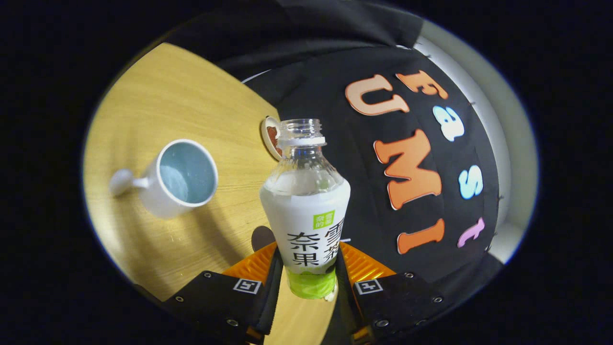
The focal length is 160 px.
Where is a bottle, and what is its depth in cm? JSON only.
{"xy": [305, 190], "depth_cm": 8.3}
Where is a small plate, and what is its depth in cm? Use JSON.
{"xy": [269, 122], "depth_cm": 60.9}
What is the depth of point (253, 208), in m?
0.377
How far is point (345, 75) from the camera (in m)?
0.724
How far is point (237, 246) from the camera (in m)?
0.274
